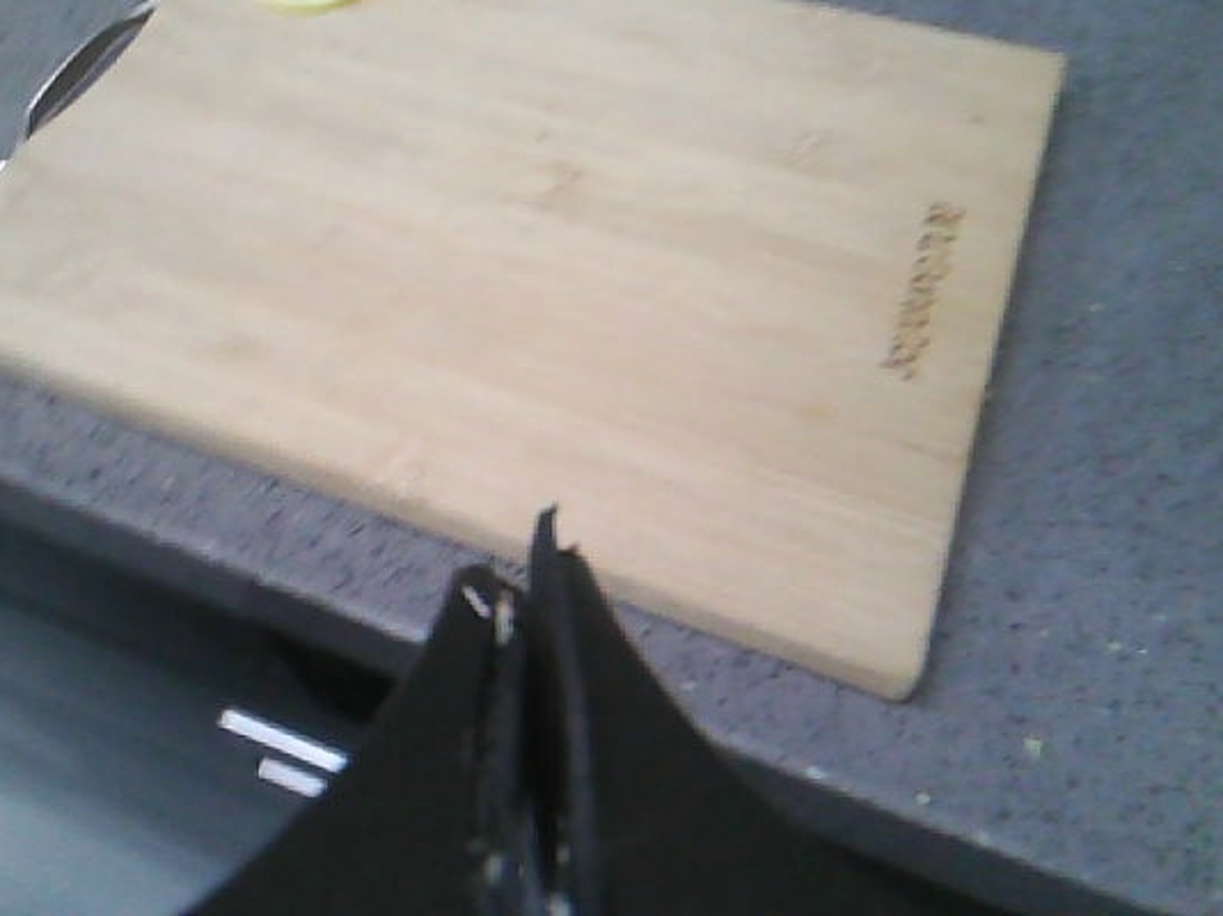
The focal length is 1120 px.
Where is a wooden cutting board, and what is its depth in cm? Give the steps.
Position in the image: (475, 246)
Endpoints: (117, 66), (982, 380)
Size in the image = √((982 - 117)² + (380 - 66)²) = 920 px
Real size ≈ 31.8 cm
Depth = focal length × real size / size in the image = 1120 × 31.8 / 920 = 38.7 cm
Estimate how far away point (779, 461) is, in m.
0.31
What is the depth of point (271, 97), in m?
0.41
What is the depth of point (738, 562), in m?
0.29
